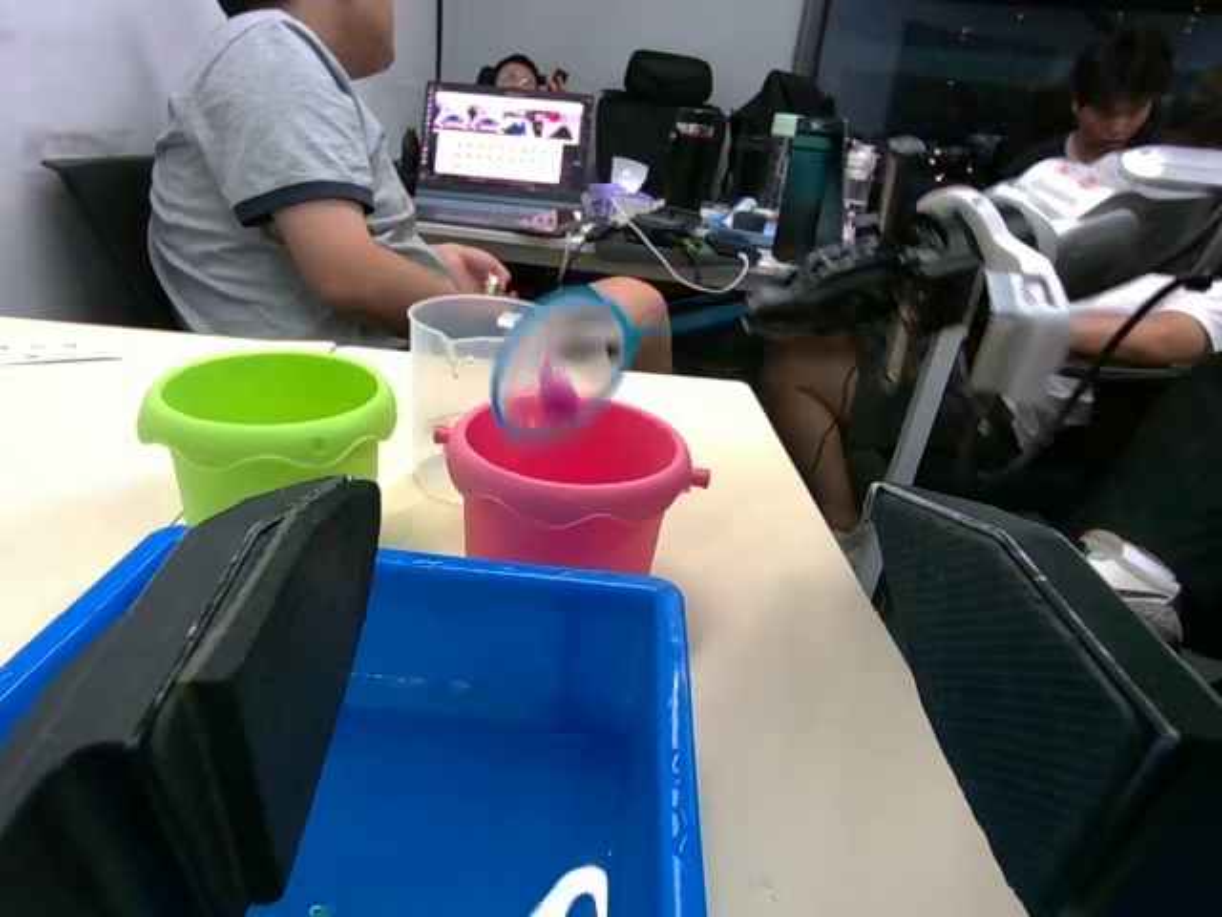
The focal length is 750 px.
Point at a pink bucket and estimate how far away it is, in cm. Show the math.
Pixel: (583, 497)
Edges: (457, 488), (690, 488)
Span in the image = 690 - 457 = 233 px
Physical span: about 10.7 cm
Depth = focal length * physical span / span in the image = 750 * 10.7 / 233 = 34.4 cm
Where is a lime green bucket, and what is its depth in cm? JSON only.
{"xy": [218, 434], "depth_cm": 33.9}
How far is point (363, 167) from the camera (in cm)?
90.8
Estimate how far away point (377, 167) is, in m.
0.97
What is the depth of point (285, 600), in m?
0.07
